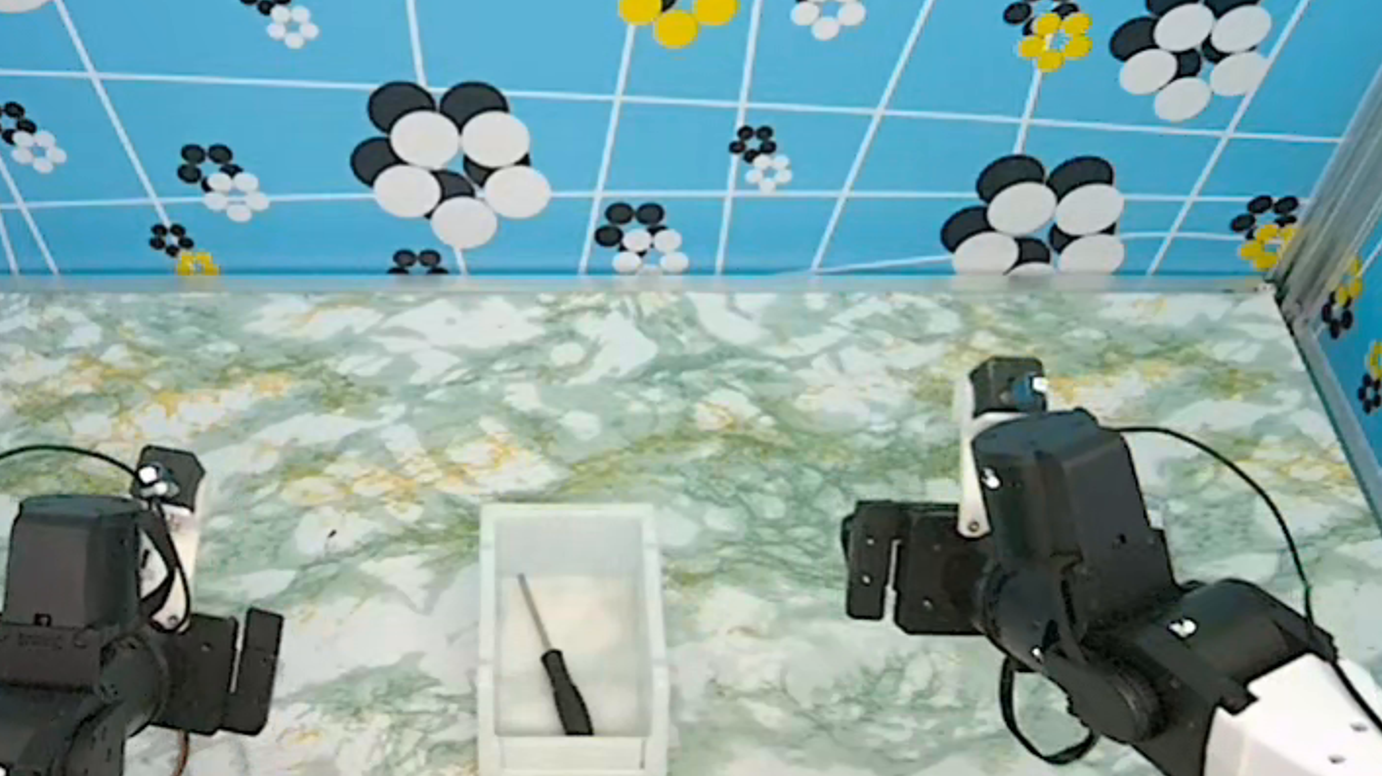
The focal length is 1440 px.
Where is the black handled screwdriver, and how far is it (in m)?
(575, 712), 0.957 m
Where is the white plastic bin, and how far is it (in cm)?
(595, 575), 104.0 cm
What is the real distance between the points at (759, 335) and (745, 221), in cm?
10.2
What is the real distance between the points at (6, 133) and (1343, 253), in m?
1.099
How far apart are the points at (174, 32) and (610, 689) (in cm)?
58.6
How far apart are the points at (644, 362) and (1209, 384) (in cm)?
45.4
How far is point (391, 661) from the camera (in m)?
1.001
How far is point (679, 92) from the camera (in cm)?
112.5
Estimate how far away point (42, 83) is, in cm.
110.7
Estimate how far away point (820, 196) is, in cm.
121.0
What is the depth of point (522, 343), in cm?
119.4
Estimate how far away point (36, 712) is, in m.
0.598
